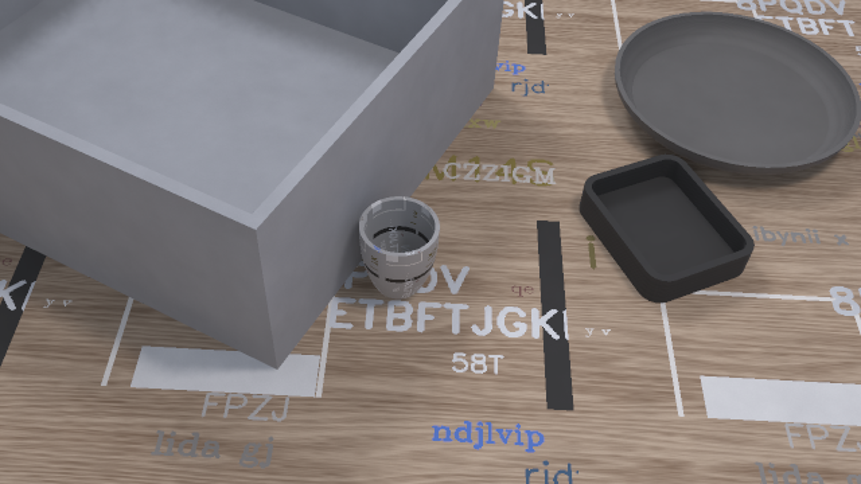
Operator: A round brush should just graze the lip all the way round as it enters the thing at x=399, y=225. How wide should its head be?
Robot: about 4.4cm
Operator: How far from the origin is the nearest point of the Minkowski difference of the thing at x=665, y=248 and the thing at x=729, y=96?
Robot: about 0.8cm
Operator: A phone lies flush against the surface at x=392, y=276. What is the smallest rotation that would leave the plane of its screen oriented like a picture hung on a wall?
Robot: about 6 degrees
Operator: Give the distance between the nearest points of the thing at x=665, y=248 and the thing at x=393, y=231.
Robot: about 11.8cm
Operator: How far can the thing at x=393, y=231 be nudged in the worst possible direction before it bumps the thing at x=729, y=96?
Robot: about 19.7cm
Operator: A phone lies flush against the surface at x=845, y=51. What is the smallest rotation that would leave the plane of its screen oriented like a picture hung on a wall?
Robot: about 90 degrees
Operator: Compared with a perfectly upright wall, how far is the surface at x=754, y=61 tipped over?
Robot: about 90 degrees
